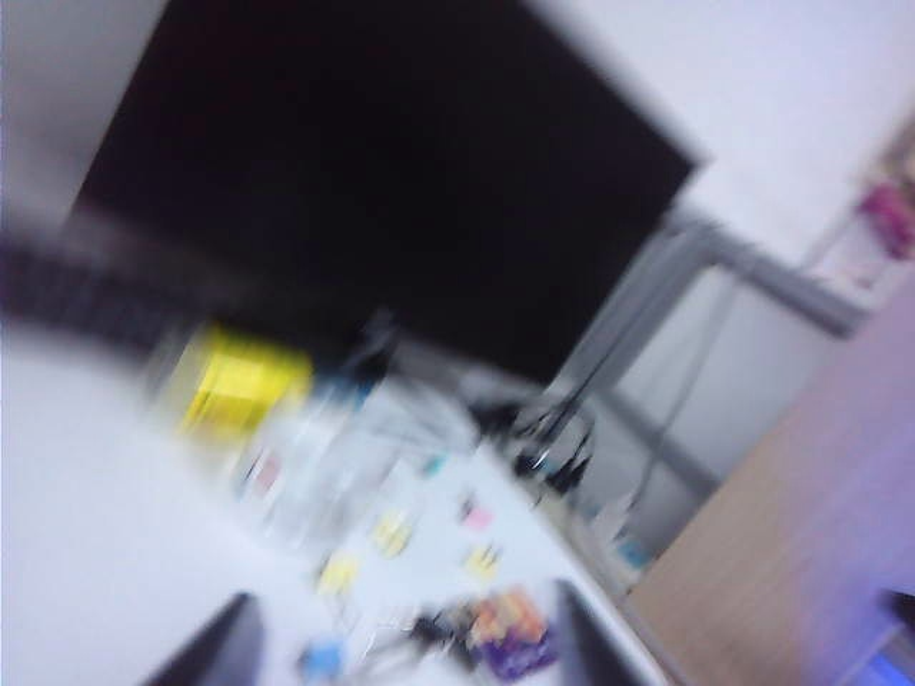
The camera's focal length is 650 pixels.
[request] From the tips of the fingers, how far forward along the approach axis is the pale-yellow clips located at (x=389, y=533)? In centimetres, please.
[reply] 31.8cm.
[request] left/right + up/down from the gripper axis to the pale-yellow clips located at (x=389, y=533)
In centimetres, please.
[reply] 5.8cm left; 30.7cm down.
